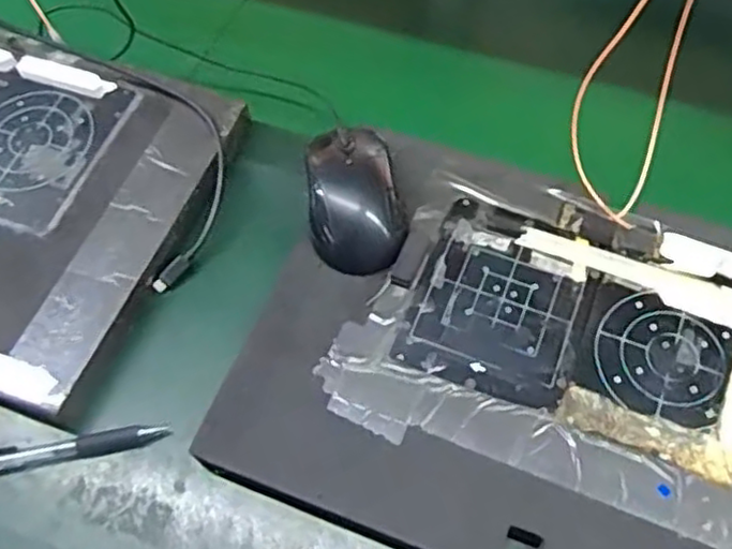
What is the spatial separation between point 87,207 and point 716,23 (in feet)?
1.880

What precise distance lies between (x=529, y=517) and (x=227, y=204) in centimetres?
29.4

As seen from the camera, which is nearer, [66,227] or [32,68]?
[66,227]

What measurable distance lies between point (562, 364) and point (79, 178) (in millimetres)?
344

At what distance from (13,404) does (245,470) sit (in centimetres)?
15.2

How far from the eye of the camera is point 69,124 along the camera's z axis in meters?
0.535

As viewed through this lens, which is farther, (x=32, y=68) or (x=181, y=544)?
(x=32, y=68)

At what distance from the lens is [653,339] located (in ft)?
1.459

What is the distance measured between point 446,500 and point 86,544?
206mm

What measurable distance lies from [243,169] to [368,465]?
0.244 m

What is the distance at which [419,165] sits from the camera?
51.3cm

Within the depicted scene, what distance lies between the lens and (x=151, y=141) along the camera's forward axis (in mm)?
531

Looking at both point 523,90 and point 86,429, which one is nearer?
point 86,429

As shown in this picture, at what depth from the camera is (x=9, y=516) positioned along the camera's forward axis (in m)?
0.436

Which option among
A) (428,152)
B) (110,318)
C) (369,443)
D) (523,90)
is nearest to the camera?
(369,443)

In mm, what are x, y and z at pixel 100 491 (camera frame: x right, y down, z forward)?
(-157, 128, 443)

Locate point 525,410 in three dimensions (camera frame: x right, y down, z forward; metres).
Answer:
(0.093, 0.079, 0.430)

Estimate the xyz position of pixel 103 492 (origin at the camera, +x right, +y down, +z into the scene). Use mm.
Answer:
(-155, 129, 442)

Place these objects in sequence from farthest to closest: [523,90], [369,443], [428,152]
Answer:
[523,90] → [428,152] → [369,443]

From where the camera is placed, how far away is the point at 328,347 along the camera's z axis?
45.2cm

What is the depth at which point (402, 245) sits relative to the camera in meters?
0.482

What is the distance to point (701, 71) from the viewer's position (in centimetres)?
68.1

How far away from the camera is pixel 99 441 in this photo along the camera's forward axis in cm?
44.9
